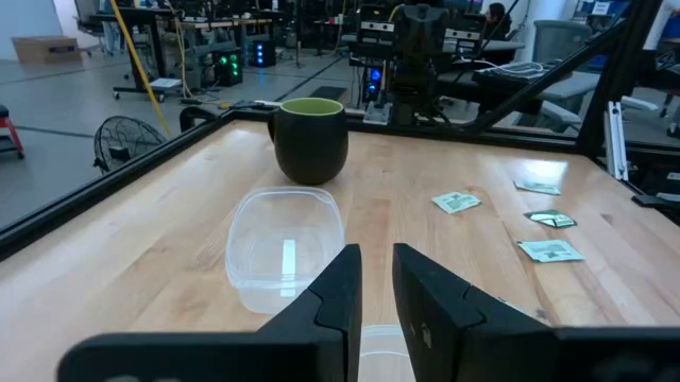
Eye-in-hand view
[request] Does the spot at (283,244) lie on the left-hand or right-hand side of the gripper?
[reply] Left.
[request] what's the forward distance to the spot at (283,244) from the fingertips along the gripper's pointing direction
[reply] Around 22.4 centimetres forward.
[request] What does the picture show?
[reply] A black gripper reaches over a wooden table with a dark mug, a clear plastic container and some small packets, with a workspace in the background.
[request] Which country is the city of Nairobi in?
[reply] Nairobi is in Kenya.
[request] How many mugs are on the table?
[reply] One mug
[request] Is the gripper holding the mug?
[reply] No, it isn't.
